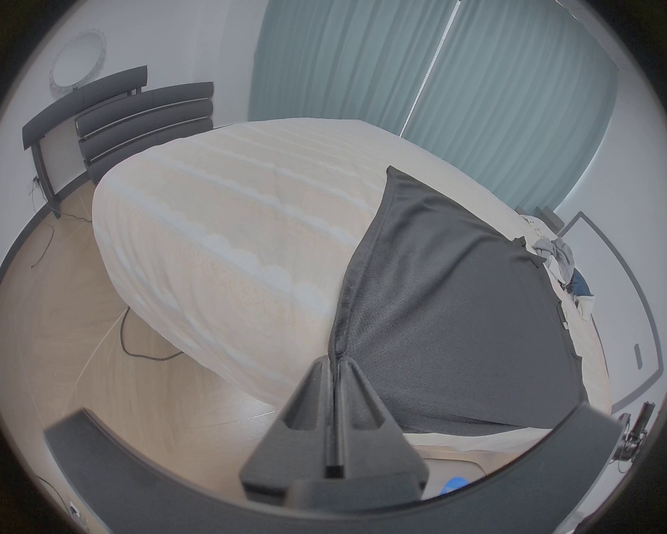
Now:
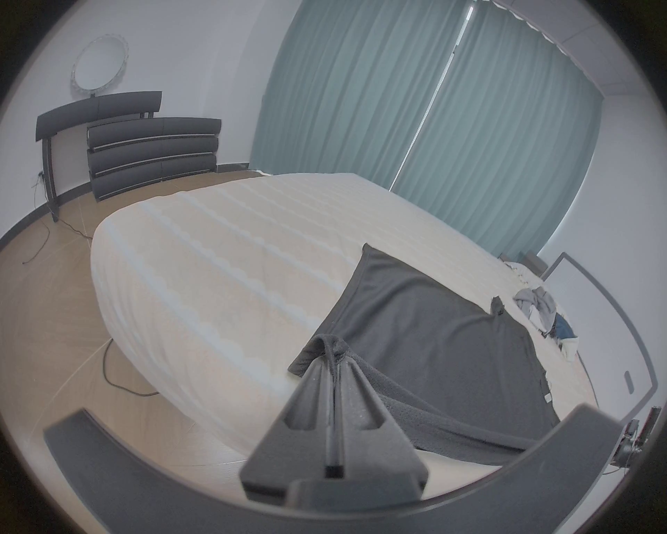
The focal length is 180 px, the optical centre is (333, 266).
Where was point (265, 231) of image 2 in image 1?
[274, 158]
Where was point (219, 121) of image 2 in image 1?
[211, 84]
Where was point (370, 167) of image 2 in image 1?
[377, 114]
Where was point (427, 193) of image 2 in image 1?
[440, 140]
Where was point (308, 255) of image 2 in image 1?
[323, 176]
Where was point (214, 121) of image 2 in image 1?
[206, 84]
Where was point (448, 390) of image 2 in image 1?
[489, 310]
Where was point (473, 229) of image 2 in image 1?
[488, 179]
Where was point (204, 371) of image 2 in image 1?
[212, 285]
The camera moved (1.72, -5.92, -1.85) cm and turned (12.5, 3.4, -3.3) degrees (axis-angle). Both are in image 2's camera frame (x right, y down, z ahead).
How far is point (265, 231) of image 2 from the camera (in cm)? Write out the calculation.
In image 1: (274, 158)
Lens distortion: too large to triangulate
Depth by eye ≈ 30.0 cm
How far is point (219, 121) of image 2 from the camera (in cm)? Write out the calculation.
In image 1: (211, 84)
Lens distortion: too large to triangulate
Depth by eye ≈ 124.8 cm
